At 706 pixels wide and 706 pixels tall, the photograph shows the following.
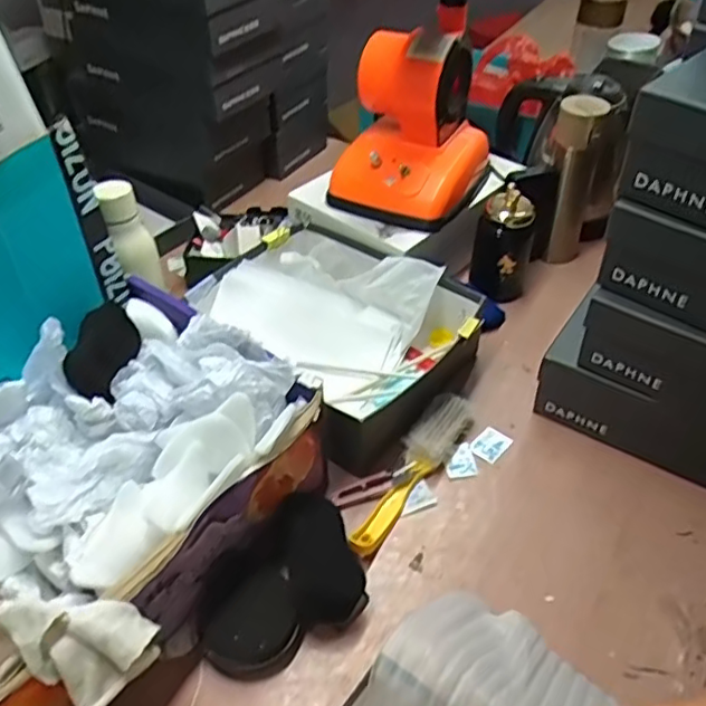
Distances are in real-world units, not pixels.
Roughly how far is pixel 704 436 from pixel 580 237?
1.440 ft

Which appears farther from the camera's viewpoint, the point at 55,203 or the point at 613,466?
the point at 613,466

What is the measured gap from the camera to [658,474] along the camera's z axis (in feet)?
2.488

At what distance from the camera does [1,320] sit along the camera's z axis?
2.136ft

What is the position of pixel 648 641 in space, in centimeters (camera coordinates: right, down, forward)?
(26.9, 26.3, 62.1)

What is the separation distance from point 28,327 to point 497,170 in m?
0.675

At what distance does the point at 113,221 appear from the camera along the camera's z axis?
2.515 ft

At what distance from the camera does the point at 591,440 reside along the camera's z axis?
785 mm

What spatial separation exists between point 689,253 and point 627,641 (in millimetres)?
356

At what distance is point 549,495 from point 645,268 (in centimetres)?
25.9

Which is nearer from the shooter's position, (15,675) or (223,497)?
(15,675)

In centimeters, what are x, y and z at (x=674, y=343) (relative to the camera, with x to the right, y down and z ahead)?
(30.8, -0.9, 65.3)

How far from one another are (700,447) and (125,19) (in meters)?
0.917

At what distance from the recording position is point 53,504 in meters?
0.559

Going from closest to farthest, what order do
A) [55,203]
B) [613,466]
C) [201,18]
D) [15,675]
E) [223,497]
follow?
1. [15,675]
2. [223,497]
3. [55,203]
4. [613,466]
5. [201,18]

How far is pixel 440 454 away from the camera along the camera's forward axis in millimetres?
748

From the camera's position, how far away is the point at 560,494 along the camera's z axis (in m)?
0.734

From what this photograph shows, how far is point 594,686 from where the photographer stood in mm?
596

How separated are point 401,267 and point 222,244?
0.935ft

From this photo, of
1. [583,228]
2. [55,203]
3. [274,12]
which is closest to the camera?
[55,203]

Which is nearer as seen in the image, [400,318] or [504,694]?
[504,694]

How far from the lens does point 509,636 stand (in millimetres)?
589

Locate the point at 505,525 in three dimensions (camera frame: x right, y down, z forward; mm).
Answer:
(159, 180, 709)
